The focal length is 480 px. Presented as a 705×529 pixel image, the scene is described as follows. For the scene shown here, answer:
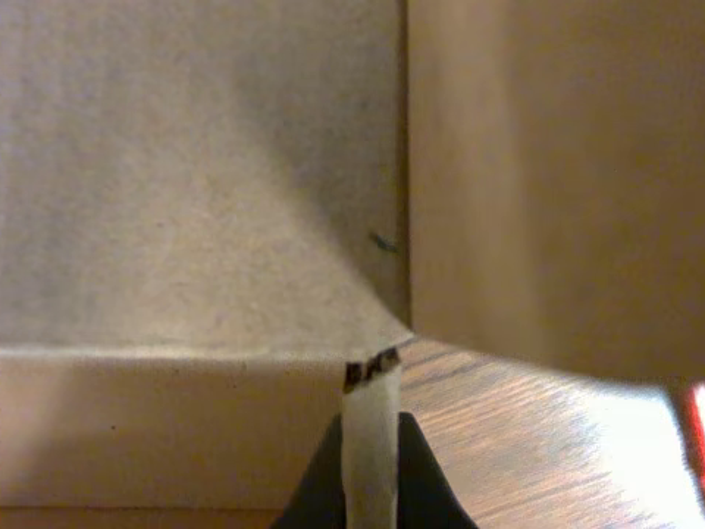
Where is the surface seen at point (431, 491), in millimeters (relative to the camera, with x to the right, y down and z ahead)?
(10, 30, 62)

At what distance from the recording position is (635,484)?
0.650 feet

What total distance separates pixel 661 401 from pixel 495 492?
0.262ft

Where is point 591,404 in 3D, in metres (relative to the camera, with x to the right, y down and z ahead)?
(0.100, 0.059, 0.193)

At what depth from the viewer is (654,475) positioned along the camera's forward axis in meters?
0.197

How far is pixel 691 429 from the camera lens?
0.191m

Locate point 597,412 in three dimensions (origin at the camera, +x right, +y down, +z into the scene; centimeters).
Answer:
(10.3, 6.2, 19.4)

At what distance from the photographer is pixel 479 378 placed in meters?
0.195

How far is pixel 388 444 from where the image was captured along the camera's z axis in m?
0.072

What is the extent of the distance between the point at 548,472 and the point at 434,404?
0.194ft

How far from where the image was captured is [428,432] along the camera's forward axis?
20.2cm

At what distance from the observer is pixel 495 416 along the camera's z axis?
0.648 ft

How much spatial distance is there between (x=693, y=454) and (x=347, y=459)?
0.197m

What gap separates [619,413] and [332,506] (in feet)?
0.585

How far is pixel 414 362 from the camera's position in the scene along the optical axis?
196 millimetres

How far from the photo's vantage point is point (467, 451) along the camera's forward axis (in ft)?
0.662

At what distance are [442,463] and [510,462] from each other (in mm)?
29
